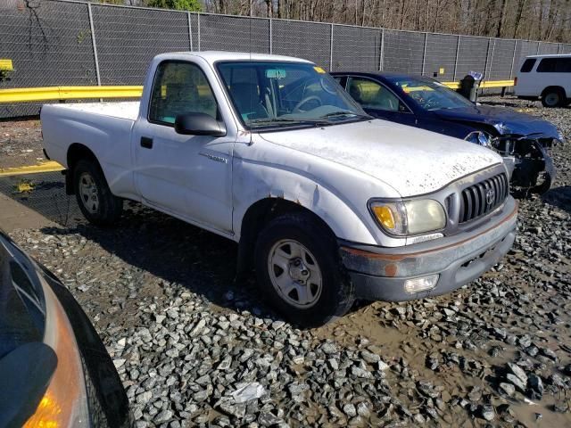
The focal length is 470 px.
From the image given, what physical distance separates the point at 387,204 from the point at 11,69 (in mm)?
11689

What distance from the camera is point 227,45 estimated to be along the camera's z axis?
14805 mm

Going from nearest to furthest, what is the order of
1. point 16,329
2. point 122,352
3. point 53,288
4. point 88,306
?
1. point 16,329
2. point 53,288
3. point 122,352
4. point 88,306

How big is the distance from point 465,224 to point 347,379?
1.26 metres

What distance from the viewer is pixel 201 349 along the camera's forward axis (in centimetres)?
313

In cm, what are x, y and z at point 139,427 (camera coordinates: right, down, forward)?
(-76, 111, 246)

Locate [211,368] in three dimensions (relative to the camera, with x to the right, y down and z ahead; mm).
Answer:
(-457, 961, 2945)

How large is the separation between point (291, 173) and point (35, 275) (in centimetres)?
176

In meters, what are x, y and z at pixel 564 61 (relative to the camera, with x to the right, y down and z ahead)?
(10.96, -6.02, 18.66)

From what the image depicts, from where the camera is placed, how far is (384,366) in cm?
297

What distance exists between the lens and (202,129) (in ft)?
11.5

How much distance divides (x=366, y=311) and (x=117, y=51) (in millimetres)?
11739

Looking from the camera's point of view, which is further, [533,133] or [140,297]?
[533,133]

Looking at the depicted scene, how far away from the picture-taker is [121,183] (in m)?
4.75

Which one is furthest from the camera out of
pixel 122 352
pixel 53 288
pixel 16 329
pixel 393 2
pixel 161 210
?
pixel 393 2

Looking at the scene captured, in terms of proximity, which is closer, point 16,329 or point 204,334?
point 16,329

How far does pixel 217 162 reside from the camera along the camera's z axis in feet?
11.9

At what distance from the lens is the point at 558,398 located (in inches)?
107

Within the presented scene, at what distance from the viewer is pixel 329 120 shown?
3.99m

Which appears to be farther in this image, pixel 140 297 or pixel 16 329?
pixel 140 297

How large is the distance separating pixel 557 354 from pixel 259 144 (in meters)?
2.45

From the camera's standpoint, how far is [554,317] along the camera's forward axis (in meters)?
3.55

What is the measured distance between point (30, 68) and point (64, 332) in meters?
12.4
